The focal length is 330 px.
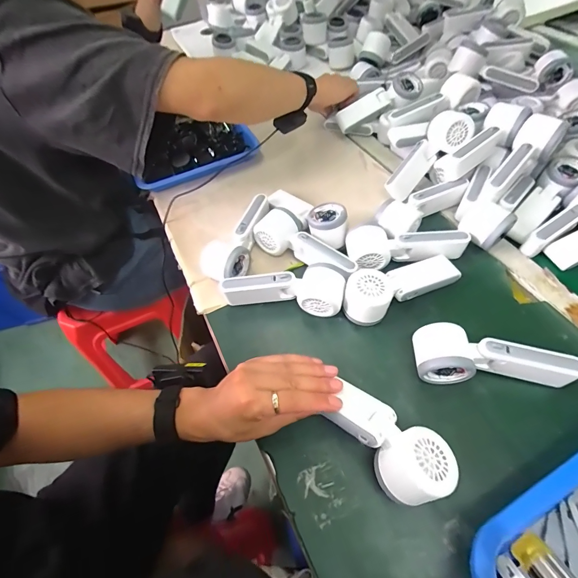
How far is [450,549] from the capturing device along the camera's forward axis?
0.301 meters

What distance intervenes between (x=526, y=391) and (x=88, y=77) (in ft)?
2.162

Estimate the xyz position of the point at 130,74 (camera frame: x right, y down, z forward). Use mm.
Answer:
(-193, -261, 403)

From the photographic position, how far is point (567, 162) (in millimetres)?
517

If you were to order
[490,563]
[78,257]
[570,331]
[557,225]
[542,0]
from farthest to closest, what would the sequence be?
[542,0], [78,257], [557,225], [570,331], [490,563]

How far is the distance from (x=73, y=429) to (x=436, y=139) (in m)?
0.656

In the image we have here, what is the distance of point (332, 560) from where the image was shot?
0.304 meters

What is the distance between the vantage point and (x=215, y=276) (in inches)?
19.86

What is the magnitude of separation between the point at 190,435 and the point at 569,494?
0.369 meters

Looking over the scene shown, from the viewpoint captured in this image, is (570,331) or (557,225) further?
(557,225)

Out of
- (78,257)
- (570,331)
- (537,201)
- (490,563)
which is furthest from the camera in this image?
(78,257)

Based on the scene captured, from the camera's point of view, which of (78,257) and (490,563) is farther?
(78,257)

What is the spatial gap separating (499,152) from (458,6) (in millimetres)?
589

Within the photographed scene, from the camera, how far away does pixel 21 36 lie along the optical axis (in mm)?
412

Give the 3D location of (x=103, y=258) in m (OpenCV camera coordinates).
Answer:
(-0.386, -0.064, 0.688)

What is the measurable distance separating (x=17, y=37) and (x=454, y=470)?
691 millimetres

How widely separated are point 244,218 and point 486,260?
36.4 cm

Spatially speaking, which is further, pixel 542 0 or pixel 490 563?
pixel 542 0

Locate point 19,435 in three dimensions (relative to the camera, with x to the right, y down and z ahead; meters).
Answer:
(-0.284, 0.155, 0.348)

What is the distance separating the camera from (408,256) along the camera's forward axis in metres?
0.482

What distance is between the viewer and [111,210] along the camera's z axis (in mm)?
645

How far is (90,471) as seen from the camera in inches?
19.86

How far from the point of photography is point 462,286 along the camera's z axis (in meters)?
0.464
